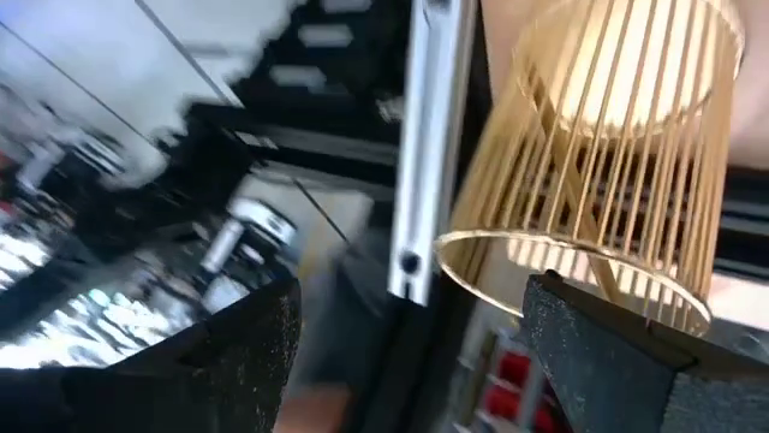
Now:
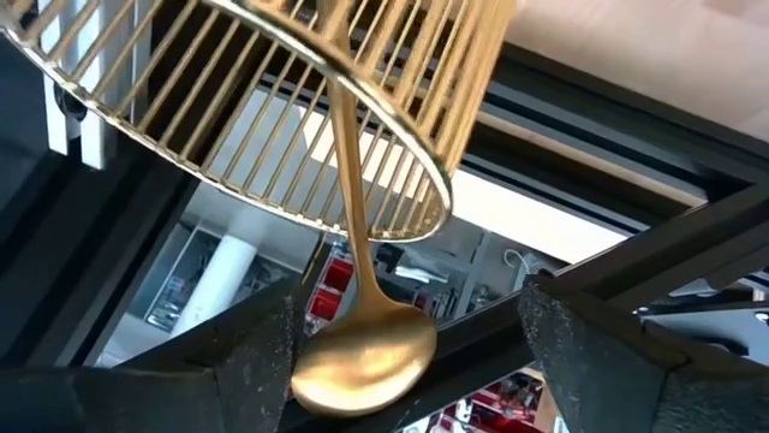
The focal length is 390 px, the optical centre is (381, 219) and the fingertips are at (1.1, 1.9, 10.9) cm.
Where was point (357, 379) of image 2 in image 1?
out of view
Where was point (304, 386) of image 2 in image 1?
out of view
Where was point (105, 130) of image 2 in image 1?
[428, 280]
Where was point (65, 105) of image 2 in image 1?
[403, 267]
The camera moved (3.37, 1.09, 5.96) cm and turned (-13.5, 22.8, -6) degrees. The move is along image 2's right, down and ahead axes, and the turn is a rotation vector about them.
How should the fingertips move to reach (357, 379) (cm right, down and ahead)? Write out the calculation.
In image 1: out of view, so can't triangulate
Depth ≈ 10.0 cm
Right of the camera = (x − centre x) × depth / focal length = (357 − 381) × 10.0 / 390 = -0.6 cm
Down from the camera = (y − centre y) × depth / focal length = (379 − 219) × 10.0 / 390 = 4.1 cm
Offset = (right, down, depth) − fingertips = (-0.6, 4.1, 10.0) − (1.1, 1.9, 10.9) = (-1.7, 2.2, -0.9) cm
Between the fingers? maybe
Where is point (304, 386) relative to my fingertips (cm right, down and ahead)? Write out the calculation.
In image 1: out of view, so can't triangulate
Depth ≈ 9.9 cm
Right of the camera = (x − centre x) × depth / focal length = (304 − 381) × 9.9 / 390 = -2.0 cm
Down from the camera = (y − centre y) × depth / focal length = (386 − 219) × 9.9 / 390 = 4.2 cm
Offset = (right, down, depth) − fingertips = (-2.0, 4.2, 9.9) − (1.1, 1.9, 10.9) = (-3.1, 2.3, -1.0) cm
Between the fingers? no
